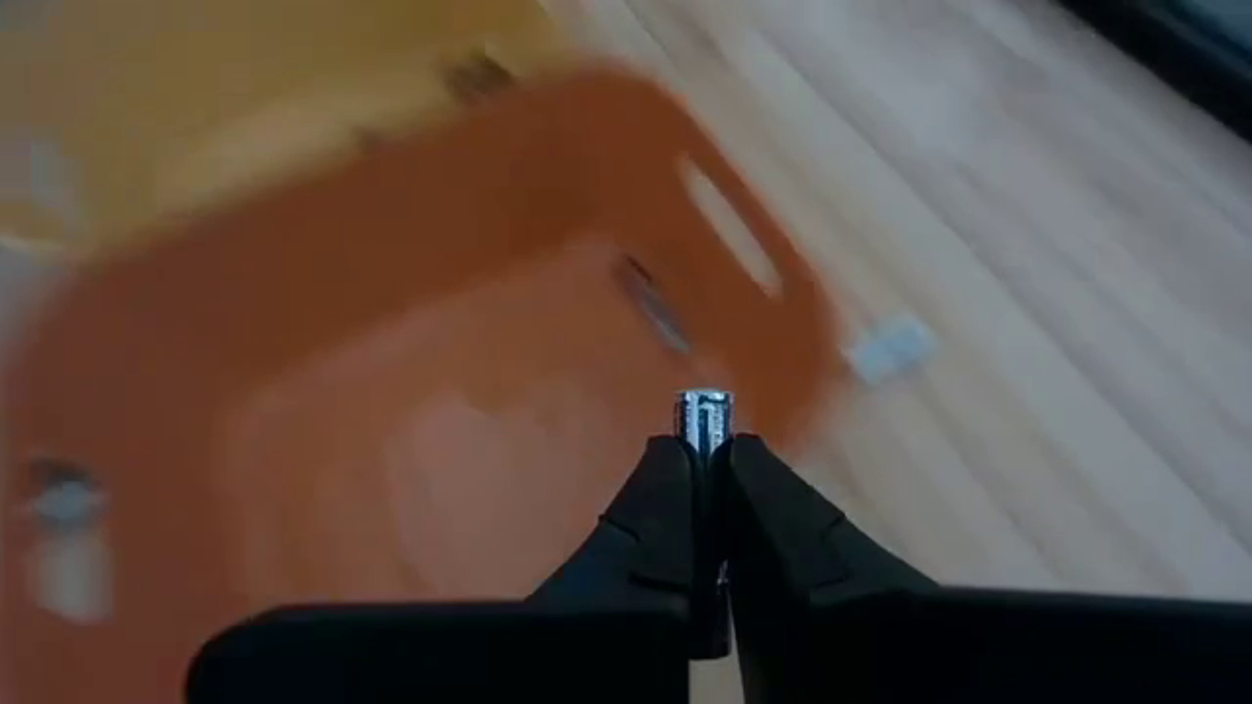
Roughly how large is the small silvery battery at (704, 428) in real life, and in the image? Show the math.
Real span ≈ 1.2 cm
Edge pixels: (704, 390), (704, 466)
Span in pixels = 466 - 390 = 76 px
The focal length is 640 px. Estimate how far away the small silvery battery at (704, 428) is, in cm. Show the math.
Depth = focal length × real span / span in pixels = 640 × 1.2 / 76 = 10.1 cm
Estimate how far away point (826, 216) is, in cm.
26.5
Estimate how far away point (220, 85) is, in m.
0.28
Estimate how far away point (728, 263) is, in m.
0.20
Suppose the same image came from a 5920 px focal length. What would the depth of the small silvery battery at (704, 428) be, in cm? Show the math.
Depth = focal length × real span / span in pixels = 5920 × 1.2 / 76 = 93.5 cm
